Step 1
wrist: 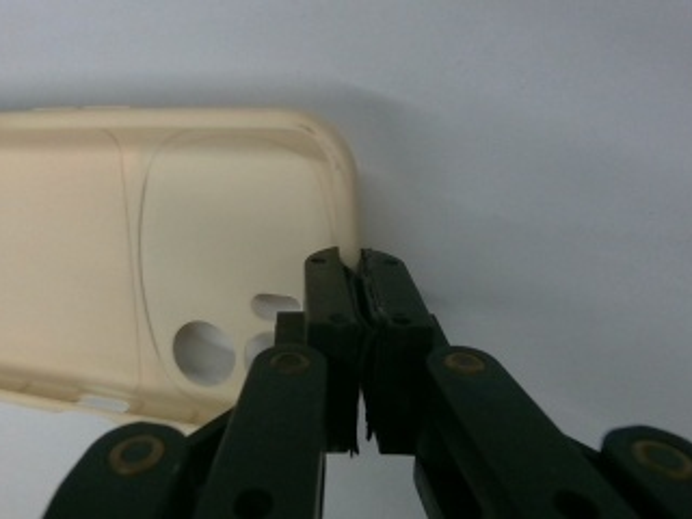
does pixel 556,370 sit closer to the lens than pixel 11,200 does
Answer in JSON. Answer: {"value": false}
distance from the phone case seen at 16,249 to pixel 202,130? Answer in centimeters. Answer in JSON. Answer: {"value_cm": 5.5}
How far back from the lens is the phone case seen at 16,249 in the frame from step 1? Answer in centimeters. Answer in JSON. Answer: {"value_cm": 10.1}
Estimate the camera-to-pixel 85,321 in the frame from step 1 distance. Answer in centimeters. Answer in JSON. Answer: {"value_cm": 10.4}
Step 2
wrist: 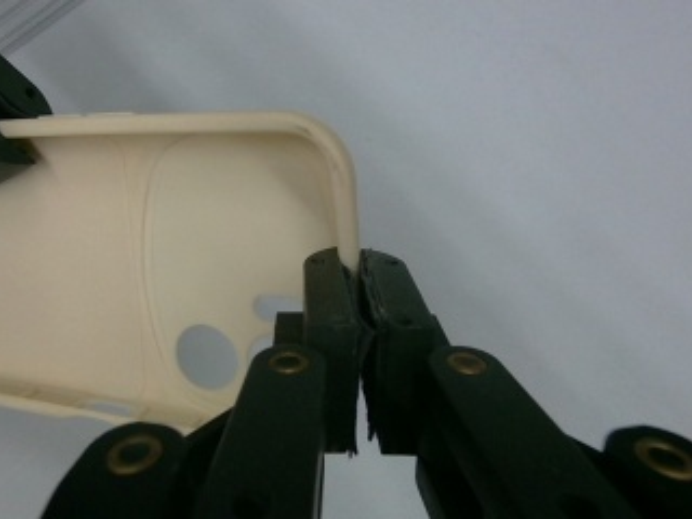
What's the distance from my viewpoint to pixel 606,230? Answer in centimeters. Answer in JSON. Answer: {"value_cm": 22.9}
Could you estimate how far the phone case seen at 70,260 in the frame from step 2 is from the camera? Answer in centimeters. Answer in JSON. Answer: {"value_cm": 10.8}
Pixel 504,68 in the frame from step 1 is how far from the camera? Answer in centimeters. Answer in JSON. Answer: {"value_cm": 11.2}
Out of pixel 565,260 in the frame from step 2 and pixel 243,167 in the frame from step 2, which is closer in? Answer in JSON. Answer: {"value": "pixel 243,167 in the frame from step 2"}
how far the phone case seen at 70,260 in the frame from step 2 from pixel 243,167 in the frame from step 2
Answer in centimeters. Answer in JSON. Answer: {"value_cm": 5.3}
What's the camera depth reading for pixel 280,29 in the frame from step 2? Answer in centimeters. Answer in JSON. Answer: {"value_cm": 23.2}
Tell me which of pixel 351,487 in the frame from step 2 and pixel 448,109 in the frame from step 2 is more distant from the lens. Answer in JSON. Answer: {"value": "pixel 448,109 in the frame from step 2"}
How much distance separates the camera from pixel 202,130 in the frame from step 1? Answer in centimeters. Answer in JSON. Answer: {"value_cm": 8.6}
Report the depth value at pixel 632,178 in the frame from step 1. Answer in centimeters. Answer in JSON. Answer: {"value_cm": 11.5}
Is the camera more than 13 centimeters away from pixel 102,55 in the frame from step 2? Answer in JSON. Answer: {"value": true}
